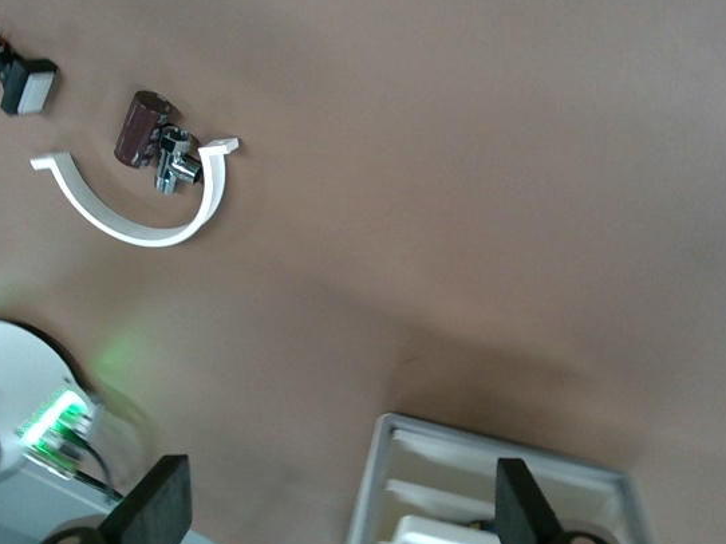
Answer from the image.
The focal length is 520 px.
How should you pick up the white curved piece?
Grip gently across its thin band.
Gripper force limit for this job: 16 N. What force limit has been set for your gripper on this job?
16 N
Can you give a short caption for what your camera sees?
Curved white part and bin on a brown surface
What's the remaining forward stroke to the spot at 18,74 in cm?
27.2 centimeters
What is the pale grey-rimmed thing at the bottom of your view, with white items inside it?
It looks like an open bin or tray holding some white items.
